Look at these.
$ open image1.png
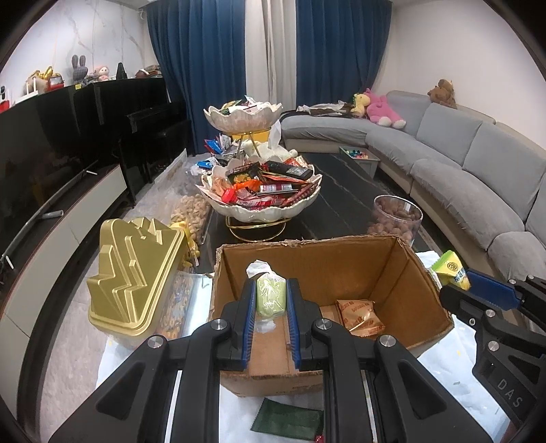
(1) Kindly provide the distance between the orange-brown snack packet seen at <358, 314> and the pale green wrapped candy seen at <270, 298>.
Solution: 8.4 inches
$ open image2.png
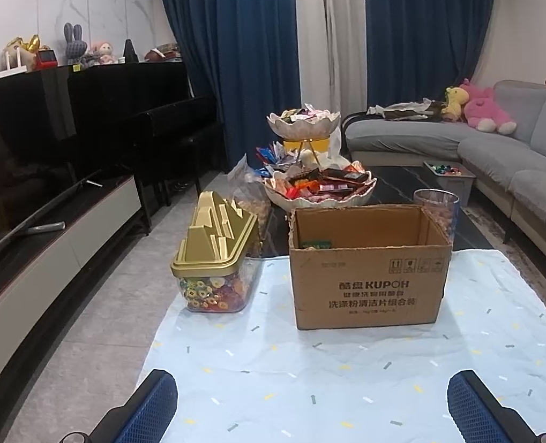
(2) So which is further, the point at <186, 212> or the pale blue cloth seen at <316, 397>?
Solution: the point at <186, 212>
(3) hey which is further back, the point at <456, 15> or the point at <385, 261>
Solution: the point at <456, 15>
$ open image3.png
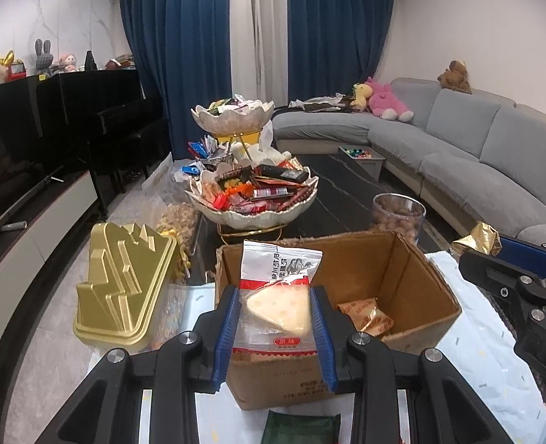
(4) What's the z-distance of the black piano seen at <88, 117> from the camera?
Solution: 44.6 inches
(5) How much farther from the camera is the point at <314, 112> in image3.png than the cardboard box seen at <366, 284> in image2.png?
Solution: 56.9 inches
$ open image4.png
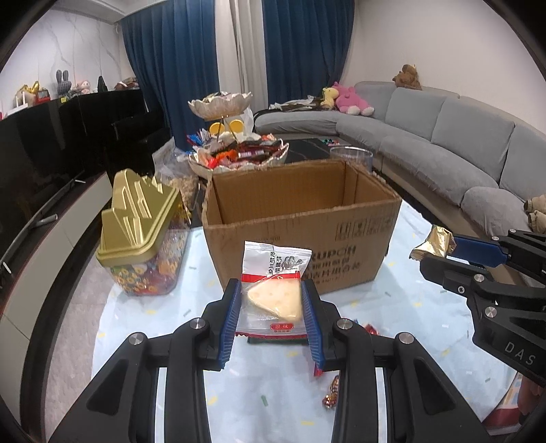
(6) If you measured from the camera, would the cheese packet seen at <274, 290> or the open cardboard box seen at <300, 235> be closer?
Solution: the cheese packet
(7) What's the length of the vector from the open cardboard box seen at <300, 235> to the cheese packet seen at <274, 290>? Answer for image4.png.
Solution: 4.2 inches
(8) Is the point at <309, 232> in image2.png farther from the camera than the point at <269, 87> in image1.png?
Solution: no
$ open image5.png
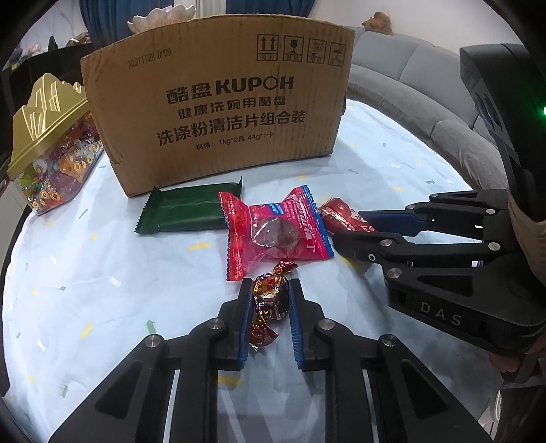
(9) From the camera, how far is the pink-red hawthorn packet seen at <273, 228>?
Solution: 5.0 inches
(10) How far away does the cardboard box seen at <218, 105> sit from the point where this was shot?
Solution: 5.6 inches
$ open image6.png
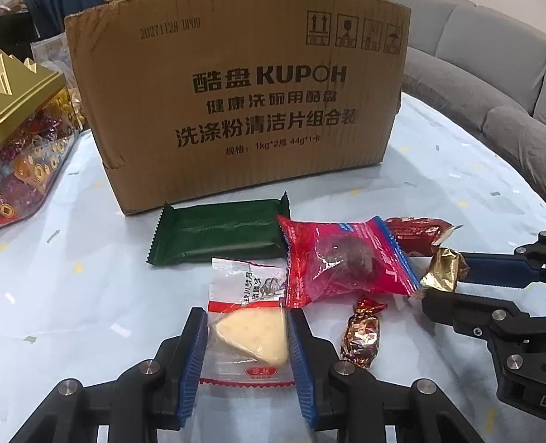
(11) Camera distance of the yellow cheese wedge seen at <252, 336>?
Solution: 4.3 inches
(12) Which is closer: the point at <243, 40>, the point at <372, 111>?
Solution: the point at <243, 40>
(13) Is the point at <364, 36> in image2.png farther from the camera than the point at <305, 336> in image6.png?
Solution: yes
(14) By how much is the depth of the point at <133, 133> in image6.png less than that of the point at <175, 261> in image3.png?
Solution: 8.2 inches
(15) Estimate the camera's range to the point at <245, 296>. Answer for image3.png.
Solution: 4.7 inches
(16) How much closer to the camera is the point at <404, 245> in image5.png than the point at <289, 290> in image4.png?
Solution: 1.0 inches
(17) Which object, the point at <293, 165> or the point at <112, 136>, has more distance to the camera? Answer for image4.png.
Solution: the point at <112, 136>
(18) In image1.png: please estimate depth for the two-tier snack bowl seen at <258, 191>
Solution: 16.7 inches
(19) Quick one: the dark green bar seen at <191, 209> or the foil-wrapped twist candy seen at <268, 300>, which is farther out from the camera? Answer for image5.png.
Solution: the dark green bar
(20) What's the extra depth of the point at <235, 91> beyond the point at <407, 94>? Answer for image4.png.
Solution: 26.7 inches
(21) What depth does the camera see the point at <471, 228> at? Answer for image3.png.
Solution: 33.5 inches
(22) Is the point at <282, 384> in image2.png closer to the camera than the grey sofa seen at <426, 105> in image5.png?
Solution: yes
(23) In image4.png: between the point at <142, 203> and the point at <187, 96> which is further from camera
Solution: the point at <187, 96>
